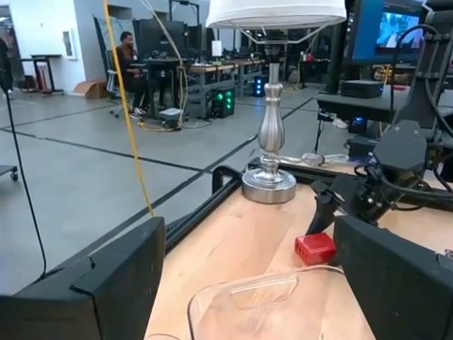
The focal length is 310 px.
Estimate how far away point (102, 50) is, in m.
5.782
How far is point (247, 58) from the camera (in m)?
5.741
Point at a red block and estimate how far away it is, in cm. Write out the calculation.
Location: (315, 246)
Endpoints: (312, 234), (317, 264)
Apparent size = sqrt((317 - 312)^2 + (264 - 234)^2) = 30 px
Physical size ≈ 4.9 cm
Distance = focal length * physical size / apparent size = 310 * 4.9 / 30 = 50.6 cm
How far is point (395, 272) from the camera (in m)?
0.075
